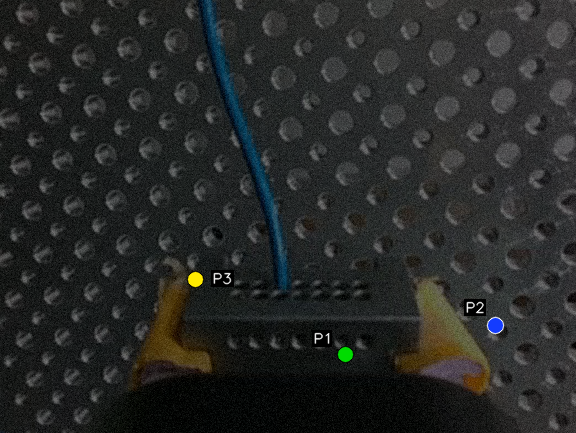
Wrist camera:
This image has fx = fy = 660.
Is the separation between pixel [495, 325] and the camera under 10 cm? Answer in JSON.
{"result": false}
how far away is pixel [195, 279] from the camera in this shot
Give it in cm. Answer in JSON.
{"result_cm": 12.5}
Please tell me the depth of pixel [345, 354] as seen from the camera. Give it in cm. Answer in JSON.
{"result_cm": 11.4}
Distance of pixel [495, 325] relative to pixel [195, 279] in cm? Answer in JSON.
{"result_cm": 17.8}
